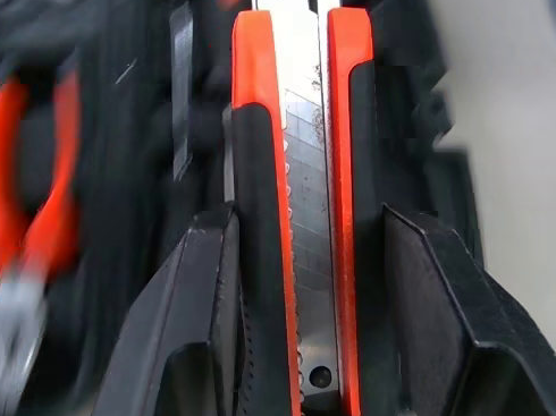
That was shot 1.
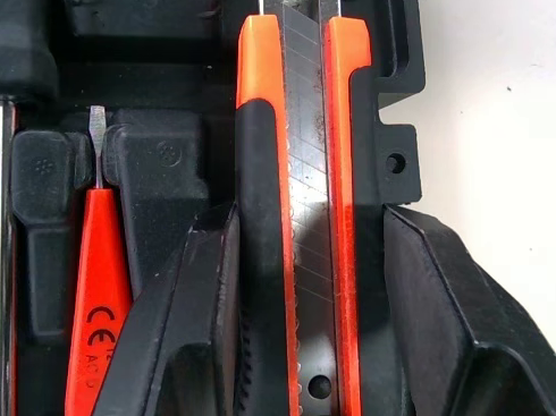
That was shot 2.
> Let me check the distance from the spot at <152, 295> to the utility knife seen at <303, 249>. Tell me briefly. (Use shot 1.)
Best guess: 4.1 cm.
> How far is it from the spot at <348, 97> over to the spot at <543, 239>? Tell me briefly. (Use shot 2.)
9.0 cm or so.
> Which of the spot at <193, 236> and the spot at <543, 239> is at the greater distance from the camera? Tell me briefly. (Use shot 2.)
The spot at <543, 239> is the farther one.
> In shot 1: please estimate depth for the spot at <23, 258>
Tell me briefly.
Somewhere near 17.6 cm.
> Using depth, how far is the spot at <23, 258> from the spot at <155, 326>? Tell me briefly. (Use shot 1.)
14.2 cm
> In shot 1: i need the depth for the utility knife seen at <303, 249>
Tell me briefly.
Roughly 10.0 cm.
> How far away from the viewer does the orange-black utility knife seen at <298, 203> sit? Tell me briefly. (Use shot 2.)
Close to 10.3 cm.
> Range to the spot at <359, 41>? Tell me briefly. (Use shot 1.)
It's about 9.7 cm away.
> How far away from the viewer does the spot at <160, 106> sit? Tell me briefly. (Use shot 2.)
Looks like 11.2 cm.
